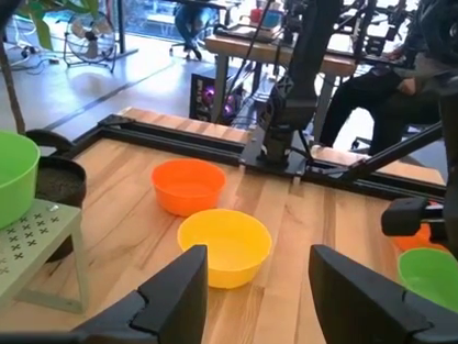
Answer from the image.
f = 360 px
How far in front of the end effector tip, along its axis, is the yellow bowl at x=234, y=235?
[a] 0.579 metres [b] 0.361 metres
b
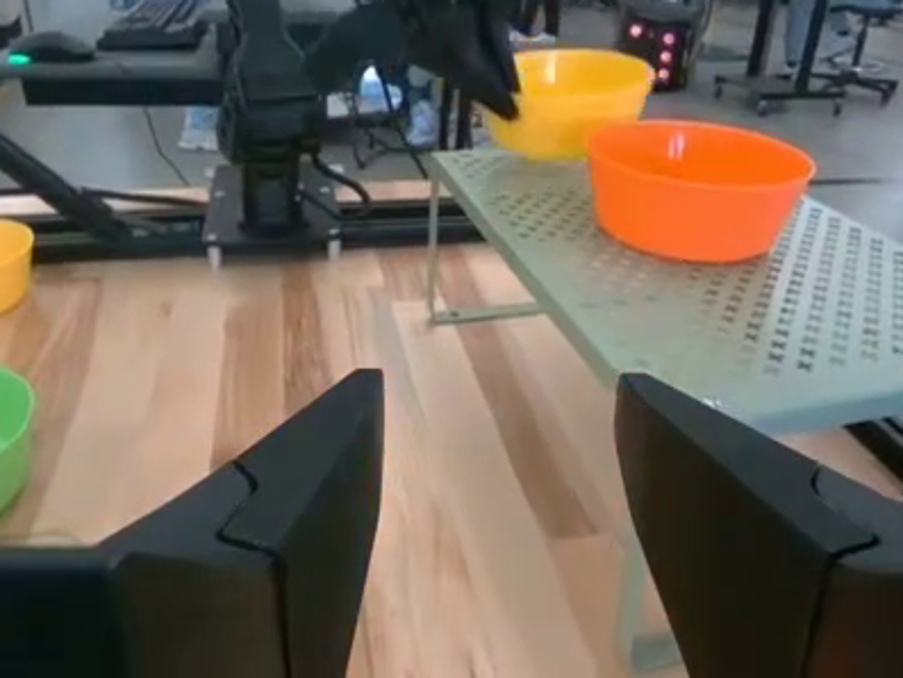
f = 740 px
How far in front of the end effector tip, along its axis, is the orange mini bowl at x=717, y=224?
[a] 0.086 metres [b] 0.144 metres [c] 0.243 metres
c
